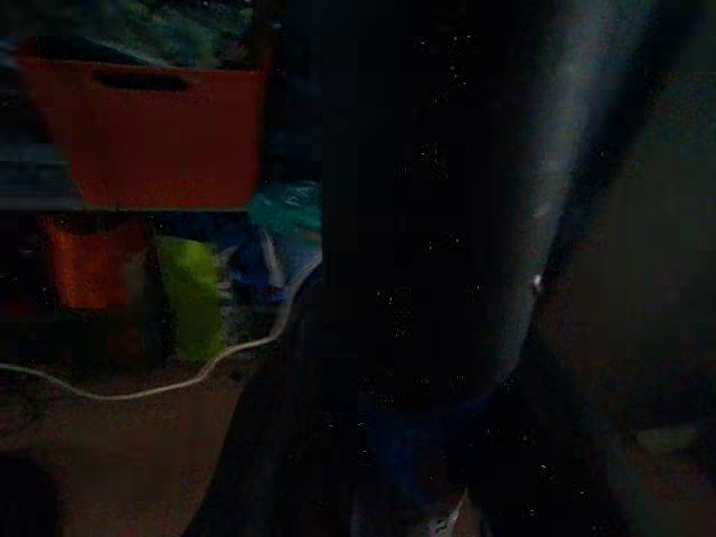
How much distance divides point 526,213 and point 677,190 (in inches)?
23.77

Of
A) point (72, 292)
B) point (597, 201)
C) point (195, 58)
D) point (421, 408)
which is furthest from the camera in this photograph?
point (72, 292)

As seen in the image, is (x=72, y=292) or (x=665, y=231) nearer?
(x=665, y=231)

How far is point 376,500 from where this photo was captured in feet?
0.245

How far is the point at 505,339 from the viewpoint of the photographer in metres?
0.059

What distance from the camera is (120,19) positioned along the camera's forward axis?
2.101 feet

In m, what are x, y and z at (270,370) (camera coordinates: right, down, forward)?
(-0.013, 0.015, 0.066)

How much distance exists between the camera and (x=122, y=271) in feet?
2.500

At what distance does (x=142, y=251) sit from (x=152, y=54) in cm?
33.7

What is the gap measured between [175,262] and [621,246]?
2.277ft

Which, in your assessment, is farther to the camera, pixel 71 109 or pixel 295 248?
pixel 295 248

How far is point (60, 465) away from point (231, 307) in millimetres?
431

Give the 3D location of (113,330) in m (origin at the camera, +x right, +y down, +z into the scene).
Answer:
(-0.460, 0.122, 0.851)

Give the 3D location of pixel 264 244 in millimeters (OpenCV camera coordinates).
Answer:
(-164, -37, 797)

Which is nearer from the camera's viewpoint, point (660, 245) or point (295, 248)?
point (660, 245)

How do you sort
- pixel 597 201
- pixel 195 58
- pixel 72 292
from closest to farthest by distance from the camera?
pixel 597 201 < pixel 195 58 < pixel 72 292

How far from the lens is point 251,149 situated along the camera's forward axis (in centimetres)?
62.4

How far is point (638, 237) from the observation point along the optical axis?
0.577m

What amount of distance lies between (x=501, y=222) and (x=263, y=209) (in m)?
0.646

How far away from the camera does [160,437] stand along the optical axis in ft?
2.931

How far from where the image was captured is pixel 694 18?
0.410m

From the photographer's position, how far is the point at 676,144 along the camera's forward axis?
493mm

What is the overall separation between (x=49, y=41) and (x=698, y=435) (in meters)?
1.352
